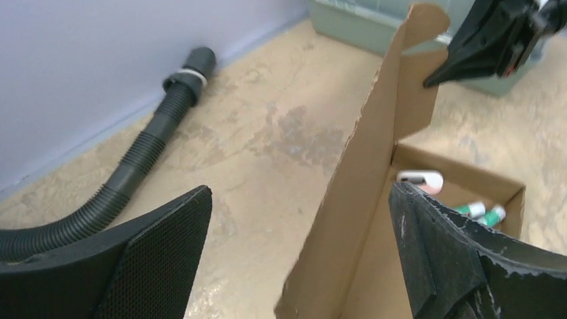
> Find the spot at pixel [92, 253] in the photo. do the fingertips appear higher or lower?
higher
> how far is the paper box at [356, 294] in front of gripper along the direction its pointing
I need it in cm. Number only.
5.7
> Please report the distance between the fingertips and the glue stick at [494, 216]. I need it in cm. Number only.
42.1
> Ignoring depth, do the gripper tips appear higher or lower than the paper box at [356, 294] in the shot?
higher
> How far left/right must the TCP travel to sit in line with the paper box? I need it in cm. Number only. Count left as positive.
-5.2
